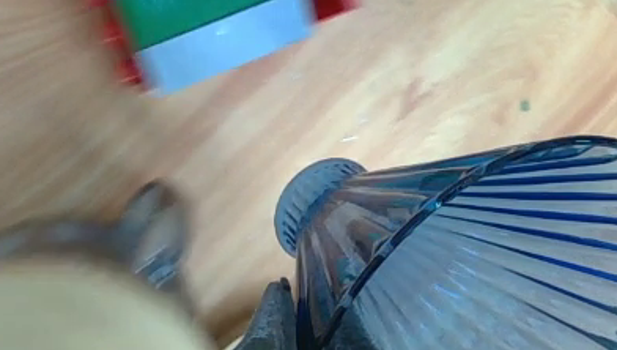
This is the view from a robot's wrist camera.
How far into the scene is the point at 60,27, counting from the camera? Measure in centimeters.
28.4 cm
Which of the point at 88,328 and the point at 370,35 is at the front, depth-wise?
the point at 88,328
What's the camera's distance to the point at 195,33? Measure in centimeters.
25.1 cm
Find the distance between the point at 27,295 and the camera. Measure in centimeters.
19.7 cm
distance from the point at 195,246 to the point at 370,35? Measure in centimeters.
12.9 cm
Estimate the camera's range to the point at 427,95. Measure in centimeters.
34.1 cm
Guess how far the point at 195,246 is from the lens. Measure in centimeters.
32.1 cm
